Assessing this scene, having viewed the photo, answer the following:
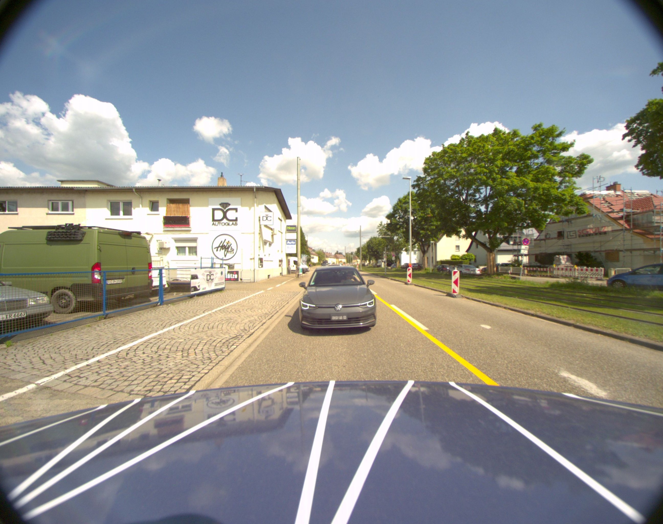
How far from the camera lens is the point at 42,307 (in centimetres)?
527

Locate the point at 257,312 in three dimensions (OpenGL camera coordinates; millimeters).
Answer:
(-2550, -1619, -7917)

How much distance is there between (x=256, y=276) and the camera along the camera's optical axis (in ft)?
58.6

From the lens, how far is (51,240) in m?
6.60

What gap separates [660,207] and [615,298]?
19.4 m

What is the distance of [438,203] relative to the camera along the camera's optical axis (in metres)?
23.8

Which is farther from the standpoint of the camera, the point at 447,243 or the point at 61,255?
the point at 447,243

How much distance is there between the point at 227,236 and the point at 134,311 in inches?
458

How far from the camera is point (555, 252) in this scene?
29.1 m

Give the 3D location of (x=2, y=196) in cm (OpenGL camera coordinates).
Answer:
(-2538, 526, -1791)

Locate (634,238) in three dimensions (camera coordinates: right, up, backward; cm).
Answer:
(2925, 248, -2255)

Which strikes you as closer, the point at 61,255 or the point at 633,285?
the point at 61,255

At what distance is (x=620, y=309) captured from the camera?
8219mm

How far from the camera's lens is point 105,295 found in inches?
239

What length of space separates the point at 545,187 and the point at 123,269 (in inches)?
980

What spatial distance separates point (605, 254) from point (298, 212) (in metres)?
33.1

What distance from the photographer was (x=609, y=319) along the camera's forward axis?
6628 millimetres

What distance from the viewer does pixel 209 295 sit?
11.6 m

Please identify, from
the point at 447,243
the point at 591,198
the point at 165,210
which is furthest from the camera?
the point at 447,243

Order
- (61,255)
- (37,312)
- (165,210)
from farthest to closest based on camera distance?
(165,210), (61,255), (37,312)

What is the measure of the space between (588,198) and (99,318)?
40374 millimetres

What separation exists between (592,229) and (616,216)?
2.27 metres
